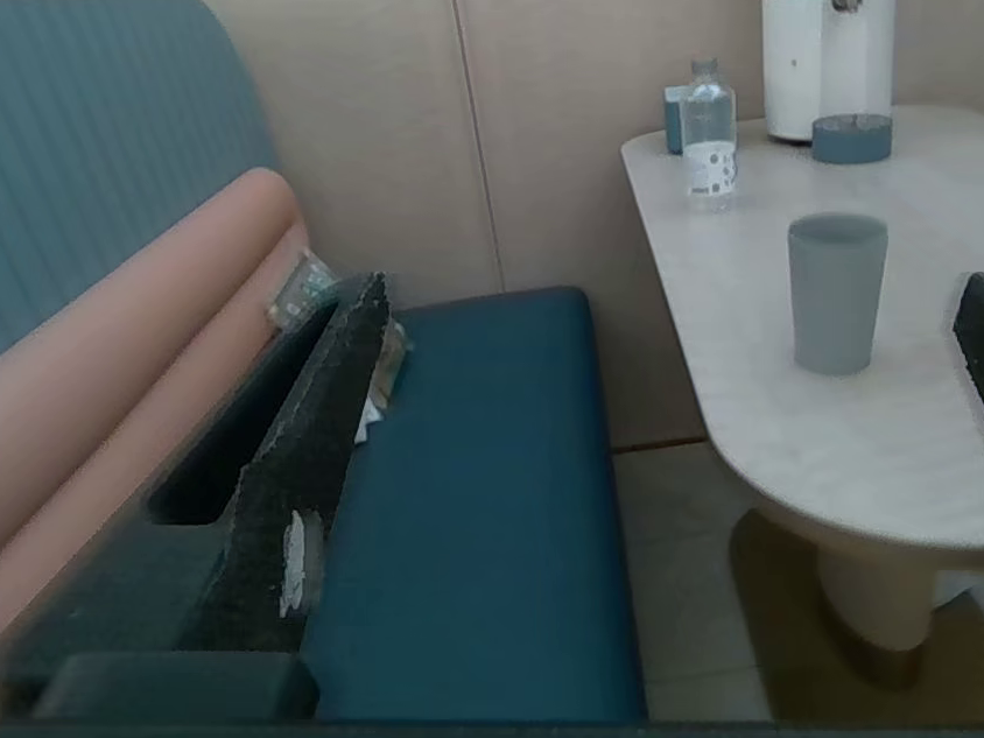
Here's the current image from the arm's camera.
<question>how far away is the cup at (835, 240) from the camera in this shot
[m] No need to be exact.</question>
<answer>Approx. 0.61 m.</answer>
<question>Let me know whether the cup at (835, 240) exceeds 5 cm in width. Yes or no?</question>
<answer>Yes.</answer>
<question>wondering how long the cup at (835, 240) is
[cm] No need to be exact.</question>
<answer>Approx. 13 cm.</answer>
